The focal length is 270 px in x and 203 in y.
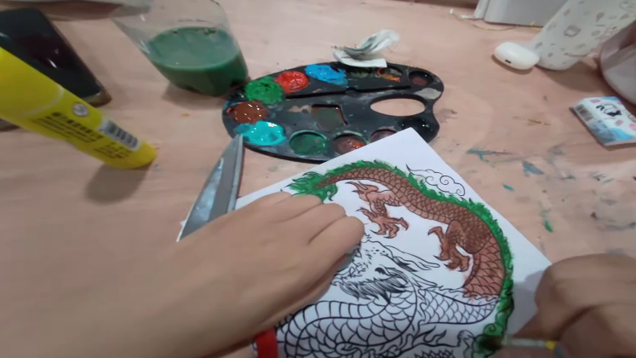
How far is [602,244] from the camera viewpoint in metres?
0.19

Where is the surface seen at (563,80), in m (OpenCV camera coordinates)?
(0.316, -0.168, 0.278)

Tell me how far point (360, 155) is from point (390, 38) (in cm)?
16.8

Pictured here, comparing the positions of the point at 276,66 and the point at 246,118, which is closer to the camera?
the point at 246,118

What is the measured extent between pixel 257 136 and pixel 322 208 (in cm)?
10.4

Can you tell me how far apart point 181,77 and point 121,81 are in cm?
6.8

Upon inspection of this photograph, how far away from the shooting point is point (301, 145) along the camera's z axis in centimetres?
23.1

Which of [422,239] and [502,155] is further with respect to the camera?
[502,155]

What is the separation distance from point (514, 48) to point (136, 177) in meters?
0.42

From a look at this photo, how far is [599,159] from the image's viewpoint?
0.741 feet

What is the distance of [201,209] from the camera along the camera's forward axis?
0.659 ft

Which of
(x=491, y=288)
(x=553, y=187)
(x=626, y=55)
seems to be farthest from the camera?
(x=626, y=55)

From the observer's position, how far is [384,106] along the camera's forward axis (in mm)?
249

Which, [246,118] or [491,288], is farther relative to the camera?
[246,118]

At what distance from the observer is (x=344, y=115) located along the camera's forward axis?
24.2 cm

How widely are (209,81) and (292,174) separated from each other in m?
0.13

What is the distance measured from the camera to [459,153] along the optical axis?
229 mm

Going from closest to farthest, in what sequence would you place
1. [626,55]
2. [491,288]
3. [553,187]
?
[491,288] → [553,187] → [626,55]

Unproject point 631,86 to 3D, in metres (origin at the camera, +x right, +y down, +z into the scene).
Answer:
(0.368, -0.144, 0.238)

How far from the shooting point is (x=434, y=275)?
18.7 cm

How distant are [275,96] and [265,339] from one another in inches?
9.08

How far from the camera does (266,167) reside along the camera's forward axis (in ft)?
0.74

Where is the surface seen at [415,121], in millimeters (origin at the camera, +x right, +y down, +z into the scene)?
(91, -72, 235)
